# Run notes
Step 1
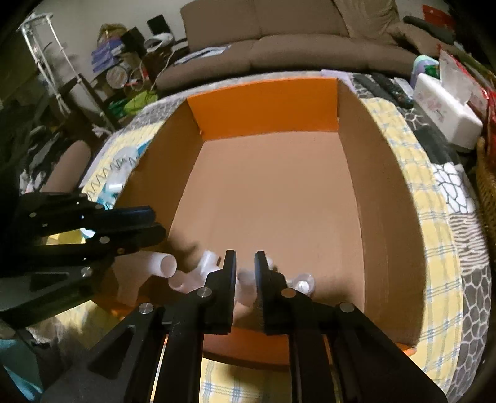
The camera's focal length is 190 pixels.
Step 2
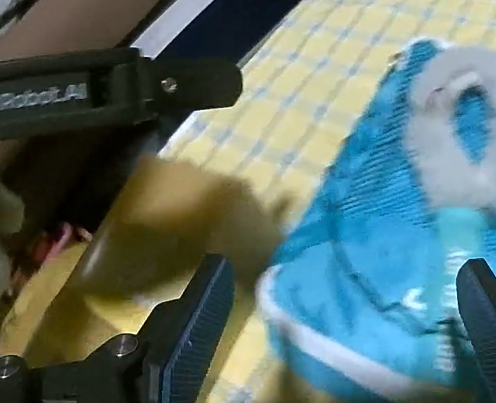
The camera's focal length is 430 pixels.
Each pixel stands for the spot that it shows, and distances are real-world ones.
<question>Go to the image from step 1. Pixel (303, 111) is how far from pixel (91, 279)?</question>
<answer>~0.305 meters</answer>
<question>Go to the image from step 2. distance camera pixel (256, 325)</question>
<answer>~0.221 meters</answer>
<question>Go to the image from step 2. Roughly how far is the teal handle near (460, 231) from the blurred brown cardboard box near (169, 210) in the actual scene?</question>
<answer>~0.137 meters</answer>
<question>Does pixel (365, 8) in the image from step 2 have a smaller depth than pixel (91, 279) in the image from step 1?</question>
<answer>nope</answer>
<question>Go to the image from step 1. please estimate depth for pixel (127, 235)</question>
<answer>~0.112 meters</answer>
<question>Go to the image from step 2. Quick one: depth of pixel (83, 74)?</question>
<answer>~0.113 meters</answer>
